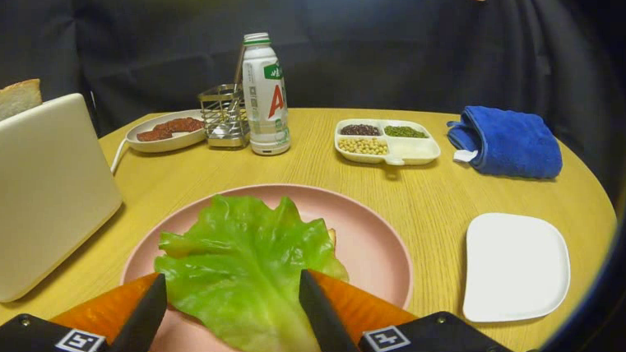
Between the crinkled green lettuce leaf seen at x=244, y=268 and the wooden tabletop seen at x=427, y=194, how much farther out is the latter?
Answer: My estimate is 6 inches.
Between the cream toaster seen at x=19, y=194 and the point at x=74, y=67, how much farther out is the latter?
Answer: My estimate is 22 inches.
In the actual world, the point at x=387, y=102 is how far from the crinkled green lettuce leaf seen at x=244, y=268?
Answer: Around 27 inches, point to point.
Camera-to-point at x=140, y=158 range?
Answer: Approximately 17 inches.
Which is the far one, the round pink plate seen at x=373, y=250 or the point at x=324, y=175?
Answer: That's the point at x=324, y=175.
Depth check: which is nearer the camera, the point at x=280, y=104 or the point at x=118, y=310?
Answer: The point at x=118, y=310.
How far into the scene is the point at x=387, y=102, counting from the camera?
Answer: 29 inches from the camera.
What's the z-distance of the point at x=387, y=6 from the camera?
Answer: 23 inches or so.
